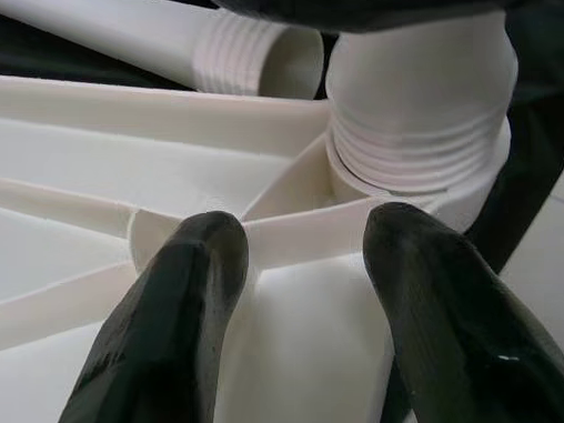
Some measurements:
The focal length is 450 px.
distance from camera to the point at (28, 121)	20 cm.
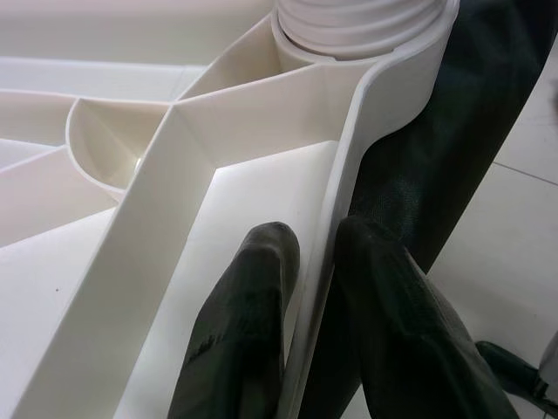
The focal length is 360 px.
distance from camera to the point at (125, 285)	11 cm.
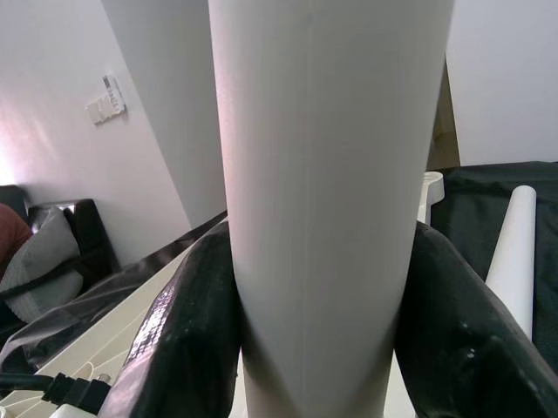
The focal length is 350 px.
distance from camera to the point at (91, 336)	37 cm.
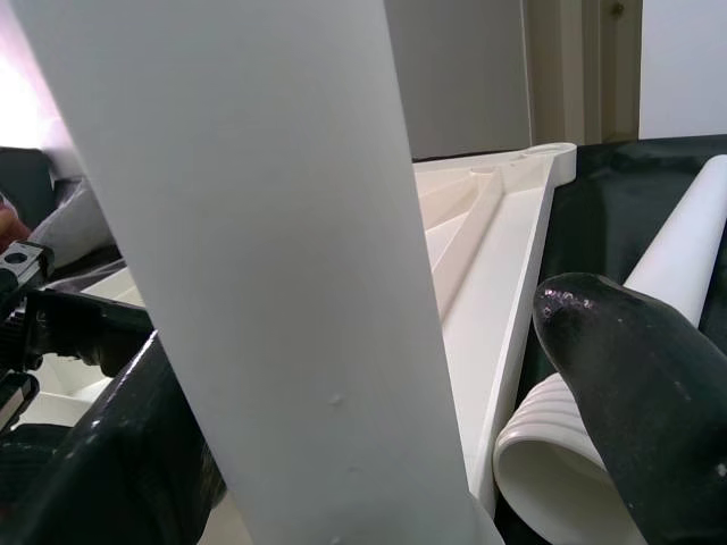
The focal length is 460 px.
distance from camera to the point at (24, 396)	15 cm.
